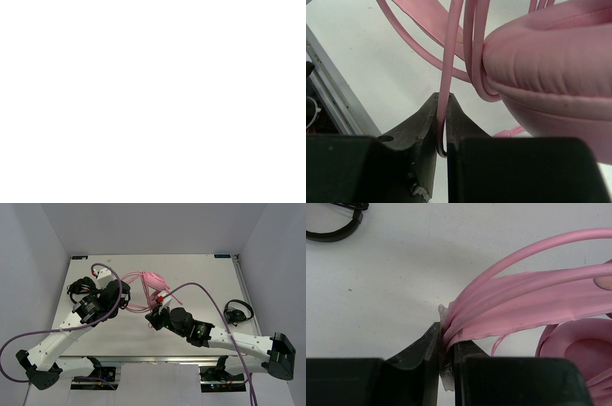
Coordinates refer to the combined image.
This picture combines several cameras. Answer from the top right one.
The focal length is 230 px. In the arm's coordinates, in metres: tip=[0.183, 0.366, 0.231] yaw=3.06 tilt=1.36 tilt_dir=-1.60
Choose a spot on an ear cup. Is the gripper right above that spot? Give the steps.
Ear cup: at (566, 59)
Going straight down, the gripper lands at: (480, 148)
Offset right in the picture ~ 0.060 m
Offset up in the picture ~ -0.015 m, after correcting for the viewing angle (in raw pixels, the point is above the landing spot)
Picture right, in the arm's axes = (cos(yaw), sin(yaw)) = (cos(3.06), sin(3.06)) = (-0.997, 0.082)
Picture up, in the arm's axes = (-sin(yaw), cos(yaw)) = (-0.082, -0.997)
Move = offset right * picture right + offset up * picture up = 0.060 * (-0.997, 0.082) + (-0.015) * (-0.082, -0.997) = (-0.059, 0.020) m
New position = tip + move = (0.183, 0.366) + (-0.059, 0.020) = (0.124, 0.386) m
Length of the move = sqrt((-0.059)**2 + 0.020**2) = 0.062 m
Lined up (within 0.02 m)? 0.062 >= 0.02, so no
